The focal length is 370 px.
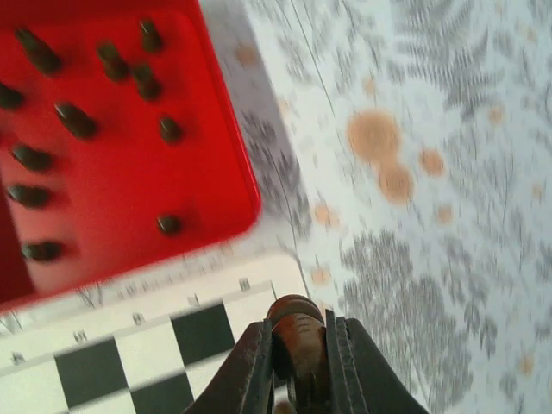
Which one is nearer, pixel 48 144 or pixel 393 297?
pixel 48 144

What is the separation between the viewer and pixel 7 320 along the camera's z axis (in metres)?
0.243

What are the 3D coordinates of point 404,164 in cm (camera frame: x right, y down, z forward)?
(10.7, -3.5, 30.1)

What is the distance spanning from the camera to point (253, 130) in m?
0.284

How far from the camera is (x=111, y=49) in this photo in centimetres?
24.5

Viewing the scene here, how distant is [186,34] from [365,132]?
0.515ft

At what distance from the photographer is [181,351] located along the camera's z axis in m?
0.256

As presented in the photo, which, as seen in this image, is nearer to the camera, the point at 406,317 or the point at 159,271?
the point at 159,271

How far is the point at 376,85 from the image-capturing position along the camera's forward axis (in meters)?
0.305

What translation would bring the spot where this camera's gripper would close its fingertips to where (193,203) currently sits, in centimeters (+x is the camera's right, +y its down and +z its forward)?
(-6.6, -3.7, 17.3)

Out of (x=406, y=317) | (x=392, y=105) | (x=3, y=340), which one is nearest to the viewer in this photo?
(x=3, y=340)

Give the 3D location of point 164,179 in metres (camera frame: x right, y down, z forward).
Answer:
(-0.079, -0.019, 0.267)

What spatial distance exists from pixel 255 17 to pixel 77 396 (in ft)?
0.983

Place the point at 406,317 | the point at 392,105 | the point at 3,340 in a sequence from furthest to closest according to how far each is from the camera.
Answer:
the point at 392,105 > the point at 406,317 > the point at 3,340

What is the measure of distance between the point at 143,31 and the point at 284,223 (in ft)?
0.543

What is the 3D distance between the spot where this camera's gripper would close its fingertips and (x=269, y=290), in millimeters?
178

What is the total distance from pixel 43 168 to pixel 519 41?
414 millimetres

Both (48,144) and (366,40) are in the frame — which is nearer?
(48,144)

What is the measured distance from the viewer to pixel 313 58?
0.300 m

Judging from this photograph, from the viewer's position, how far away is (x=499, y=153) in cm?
31.7

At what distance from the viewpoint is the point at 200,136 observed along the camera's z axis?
275 millimetres

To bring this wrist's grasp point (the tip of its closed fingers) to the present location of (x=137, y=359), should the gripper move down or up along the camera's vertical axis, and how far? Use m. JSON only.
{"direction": "down", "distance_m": 0.067}

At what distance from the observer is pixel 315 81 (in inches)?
11.70

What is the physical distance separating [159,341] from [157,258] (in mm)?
57

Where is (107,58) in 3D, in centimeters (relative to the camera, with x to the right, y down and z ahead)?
(-10.9, -9.7, 24.7)

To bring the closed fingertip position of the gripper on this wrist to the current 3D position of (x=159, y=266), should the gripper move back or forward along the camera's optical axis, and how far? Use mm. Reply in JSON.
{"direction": "forward", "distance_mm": 167}

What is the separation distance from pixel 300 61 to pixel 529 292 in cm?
27.6
